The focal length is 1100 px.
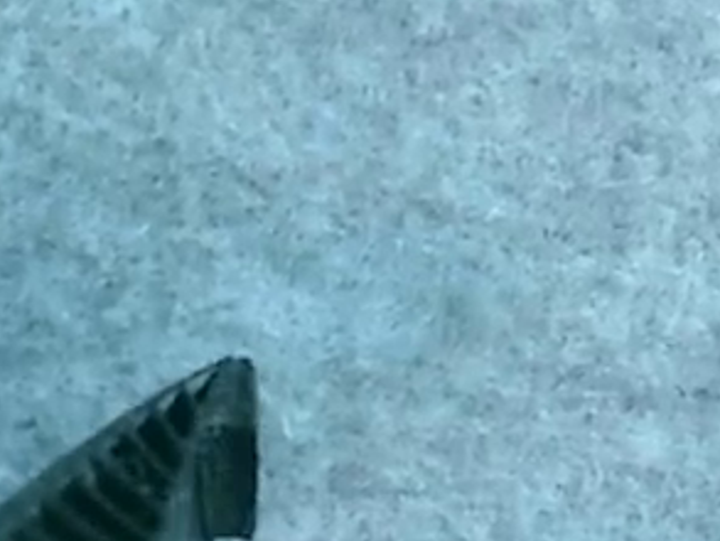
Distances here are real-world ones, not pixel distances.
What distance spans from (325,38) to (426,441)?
5.9 centimetres

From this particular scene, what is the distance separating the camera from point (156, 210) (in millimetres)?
149

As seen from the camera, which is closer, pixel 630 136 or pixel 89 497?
pixel 89 497

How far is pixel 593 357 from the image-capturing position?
16.4 cm

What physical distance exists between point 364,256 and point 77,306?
0.040 metres

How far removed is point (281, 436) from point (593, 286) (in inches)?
2.04

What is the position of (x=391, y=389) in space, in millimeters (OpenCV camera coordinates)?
(4, 16, 154)

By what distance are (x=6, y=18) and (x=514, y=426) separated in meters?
0.090

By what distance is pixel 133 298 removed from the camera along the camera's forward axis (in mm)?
146

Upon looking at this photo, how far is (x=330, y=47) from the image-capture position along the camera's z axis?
16.0 centimetres

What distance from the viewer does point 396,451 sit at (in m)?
0.153

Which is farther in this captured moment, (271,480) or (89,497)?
(271,480)

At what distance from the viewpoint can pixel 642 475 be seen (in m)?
0.163

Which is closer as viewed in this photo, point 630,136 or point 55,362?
point 55,362

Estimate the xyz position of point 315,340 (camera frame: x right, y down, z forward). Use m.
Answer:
(-0.006, 0.009, 0.152)

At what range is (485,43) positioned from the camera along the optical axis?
16.7 centimetres

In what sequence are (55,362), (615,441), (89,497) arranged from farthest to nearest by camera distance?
(615,441)
(55,362)
(89,497)

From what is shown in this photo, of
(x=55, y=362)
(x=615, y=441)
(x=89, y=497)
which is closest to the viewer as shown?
(x=89, y=497)

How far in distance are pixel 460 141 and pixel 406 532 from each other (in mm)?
56

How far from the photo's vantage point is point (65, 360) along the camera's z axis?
5.61 inches

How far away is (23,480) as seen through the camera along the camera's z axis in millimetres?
139

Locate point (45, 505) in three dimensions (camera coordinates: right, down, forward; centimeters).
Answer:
(-2.6, 2.0, 9.5)
